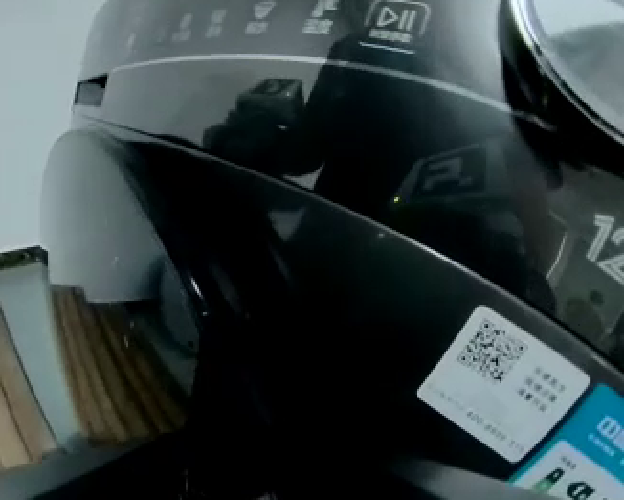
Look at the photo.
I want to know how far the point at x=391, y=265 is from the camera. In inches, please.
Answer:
3.3 inches
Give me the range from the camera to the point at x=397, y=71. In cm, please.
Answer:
7.9 centimeters
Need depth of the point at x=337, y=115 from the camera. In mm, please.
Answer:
90 millimeters
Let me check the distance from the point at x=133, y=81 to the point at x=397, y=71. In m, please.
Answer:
0.169 meters
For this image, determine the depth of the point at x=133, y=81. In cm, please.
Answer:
15.7 centimeters
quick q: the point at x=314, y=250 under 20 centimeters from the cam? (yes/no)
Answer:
yes
